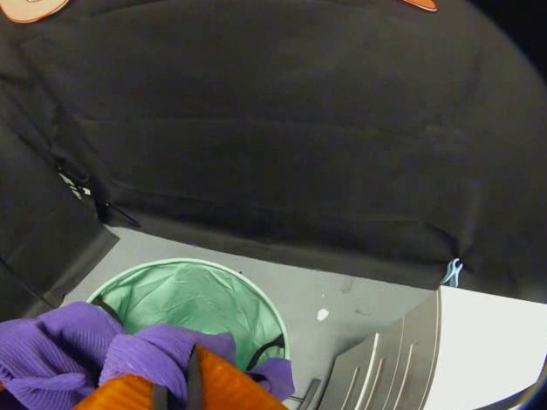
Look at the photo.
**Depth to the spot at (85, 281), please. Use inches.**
It's roughly 35.9 in from the lens.

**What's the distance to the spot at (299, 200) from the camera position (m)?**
I'd say 0.859 m.

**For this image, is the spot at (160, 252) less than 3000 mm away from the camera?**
yes

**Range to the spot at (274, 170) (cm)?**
78.9 cm or so.

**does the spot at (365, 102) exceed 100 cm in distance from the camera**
no

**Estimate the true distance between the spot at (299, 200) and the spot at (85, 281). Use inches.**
roughly 36.0 in

